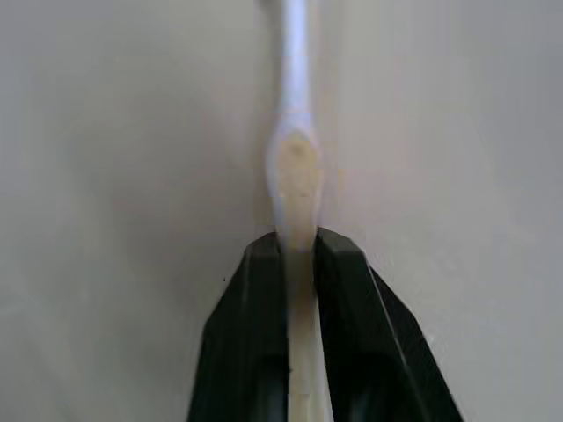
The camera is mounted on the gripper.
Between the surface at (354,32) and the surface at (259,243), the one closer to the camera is the surface at (259,243).
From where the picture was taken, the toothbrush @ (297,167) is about 3.4 inches away.
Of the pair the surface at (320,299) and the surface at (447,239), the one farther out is the surface at (447,239).
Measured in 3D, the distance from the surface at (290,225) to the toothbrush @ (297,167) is 0.6 inches.
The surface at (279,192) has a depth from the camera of 3.4 inches.
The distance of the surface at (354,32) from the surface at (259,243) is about 2.7 inches.
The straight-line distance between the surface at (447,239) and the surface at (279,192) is 2.2 inches.
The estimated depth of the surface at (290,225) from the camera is 3.4 inches.
